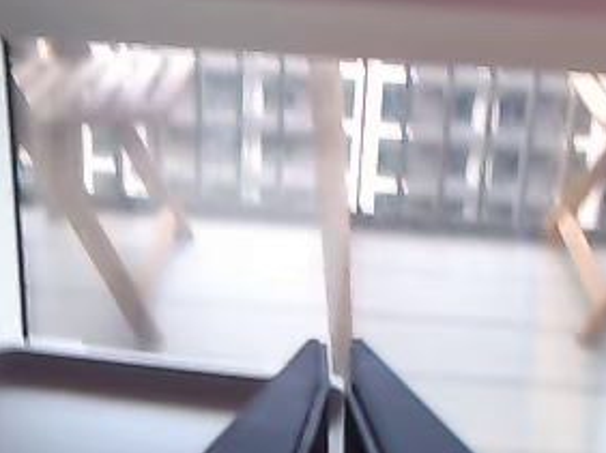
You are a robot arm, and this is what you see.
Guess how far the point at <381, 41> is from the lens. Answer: approx. 644 millimetres
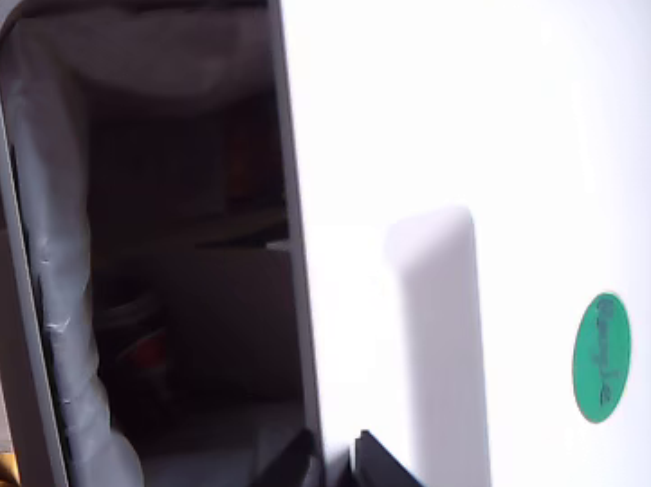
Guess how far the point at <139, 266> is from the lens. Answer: approx. 519 millimetres
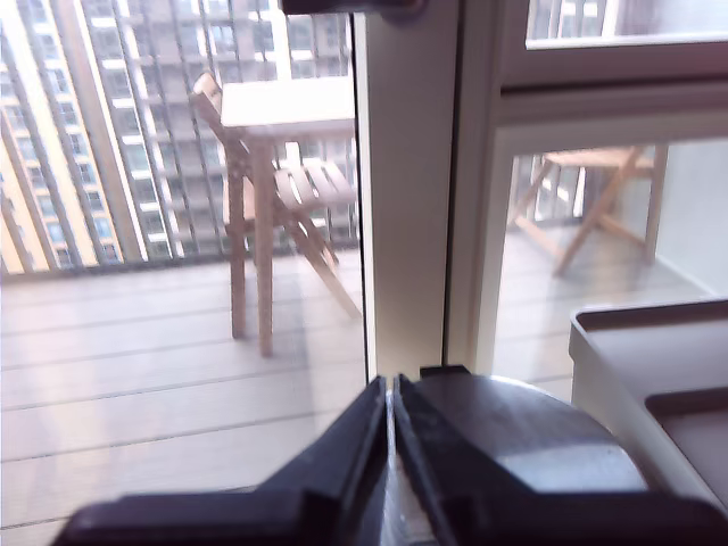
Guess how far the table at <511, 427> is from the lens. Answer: approx. 529 millimetres
